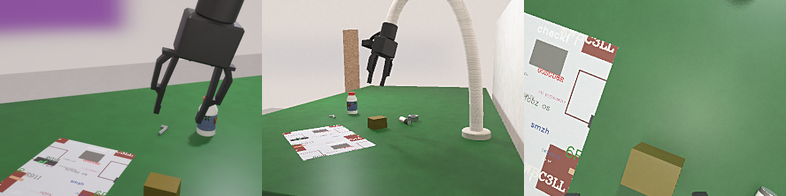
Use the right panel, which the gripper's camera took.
What depth does the camera see the surface at 544,108 at in centimetres? Tell me briefly.

Looks like 33.7 centimeters.

What depth does the camera see the block at 652,171 at in centimetres? Tell me briefly.

Looks like 26.5 centimeters.

What depth does the camera see the surface at 590,15 at in centimetres? Tell me briefly.

Looks like 32.1 centimeters.

What depth does the camera see the surface at 616,91 at in centimetres? Tell me briefly.

Looks like 31.4 centimeters.

What depth does the camera see the surface at 570,88 at in centimetres? Tell me briefly.

Looks like 32.8 centimeters.

What depth does the camera see the surface at 542,180 at in centimetres? Tell me briefly.

Looks like 33.9 centimeters.

